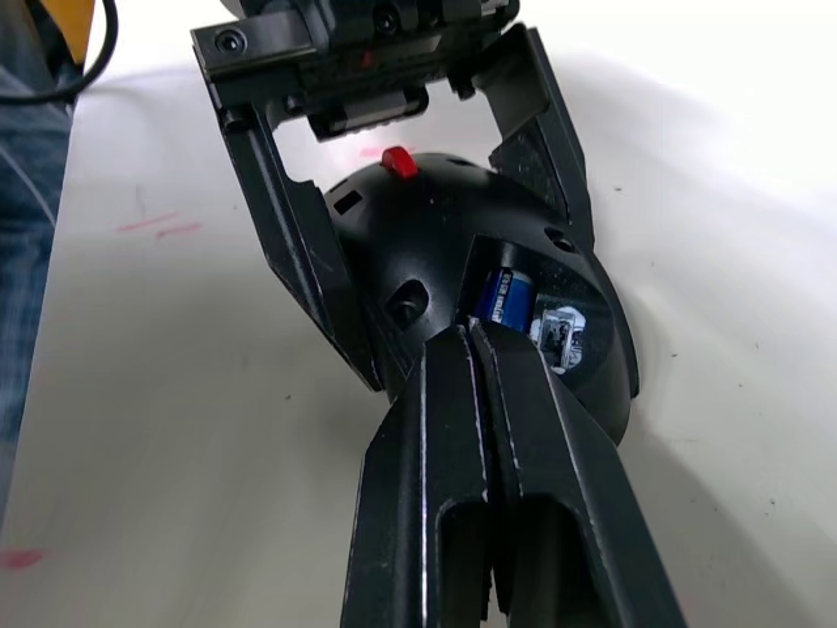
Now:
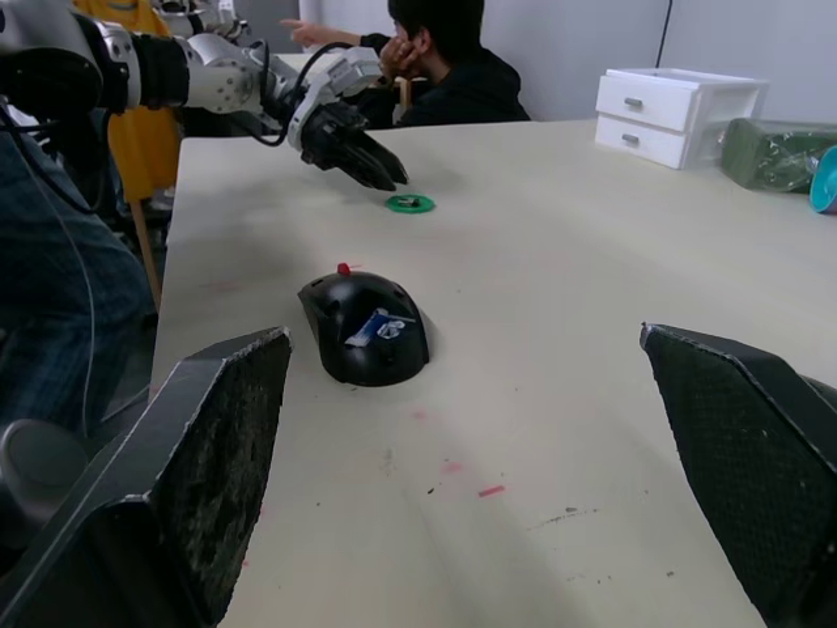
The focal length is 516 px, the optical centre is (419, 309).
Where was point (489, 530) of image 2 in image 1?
out of view
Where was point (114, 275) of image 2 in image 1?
hidden
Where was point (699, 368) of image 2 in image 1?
on the gripper
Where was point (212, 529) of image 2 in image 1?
on the gripper
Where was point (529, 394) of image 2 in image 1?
out of view
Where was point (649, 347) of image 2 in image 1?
on the gripper
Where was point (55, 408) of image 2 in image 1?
hidden
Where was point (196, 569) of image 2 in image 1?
on the gripper
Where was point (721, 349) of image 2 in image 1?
on the gripper
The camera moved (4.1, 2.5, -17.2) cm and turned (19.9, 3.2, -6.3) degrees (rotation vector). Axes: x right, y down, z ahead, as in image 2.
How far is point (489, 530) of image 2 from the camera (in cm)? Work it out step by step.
In image 1: out of view, so can't triangulate
Depth by eye ≈ 19.2 cm
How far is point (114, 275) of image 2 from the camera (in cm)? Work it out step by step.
In image 1: hidden, so can't triangulate
Depth by eye ≈ 83.0 cm
